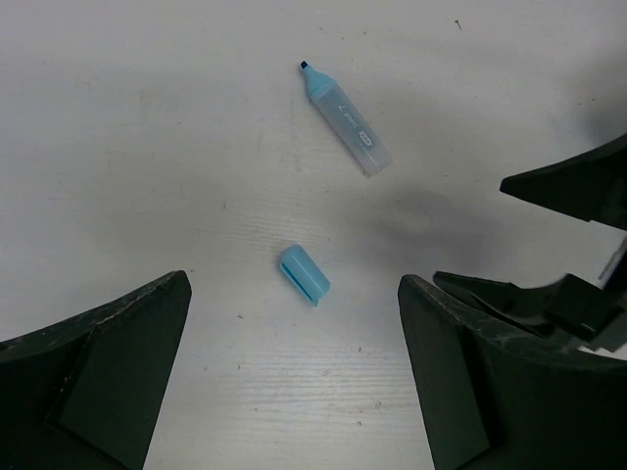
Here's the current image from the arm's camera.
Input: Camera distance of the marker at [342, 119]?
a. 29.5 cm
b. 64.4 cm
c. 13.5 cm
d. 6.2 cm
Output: a. 29.5 cm
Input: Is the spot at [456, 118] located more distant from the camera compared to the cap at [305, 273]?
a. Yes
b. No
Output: a. Yes
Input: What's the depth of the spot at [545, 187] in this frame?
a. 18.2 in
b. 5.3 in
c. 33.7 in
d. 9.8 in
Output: d. 9.8 in
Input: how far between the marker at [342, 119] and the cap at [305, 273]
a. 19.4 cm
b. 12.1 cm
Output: b. 12.1 cm
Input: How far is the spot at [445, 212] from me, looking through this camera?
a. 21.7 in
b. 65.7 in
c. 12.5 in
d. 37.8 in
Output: c. 12.5 in
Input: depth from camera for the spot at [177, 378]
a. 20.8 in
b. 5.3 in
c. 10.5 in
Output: c. 10.5 in
